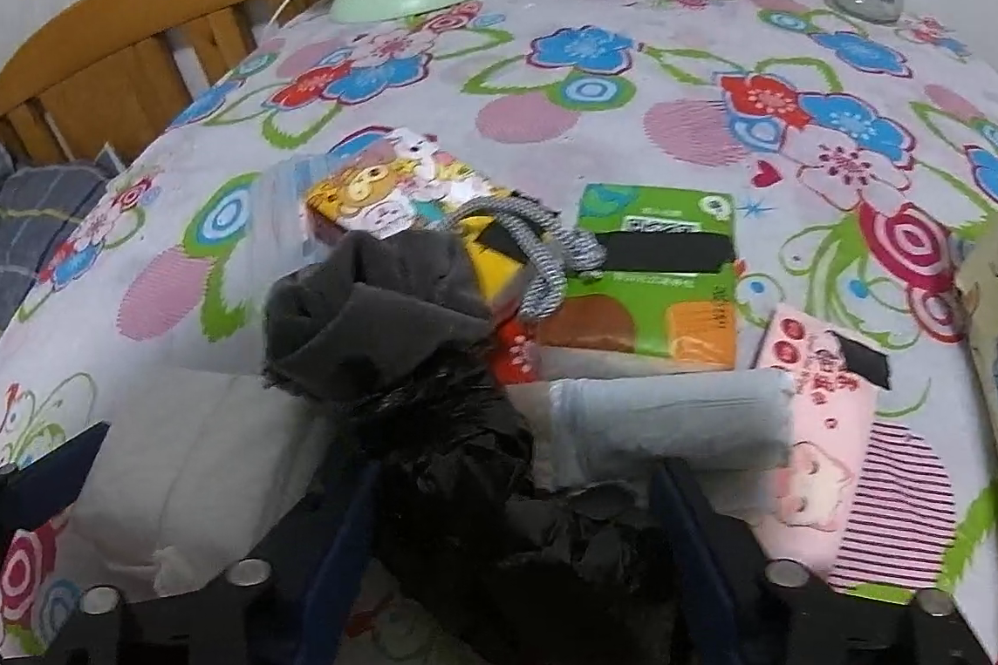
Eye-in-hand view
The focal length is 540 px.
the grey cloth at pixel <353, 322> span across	3.2cm.
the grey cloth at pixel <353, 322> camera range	10.7cm.
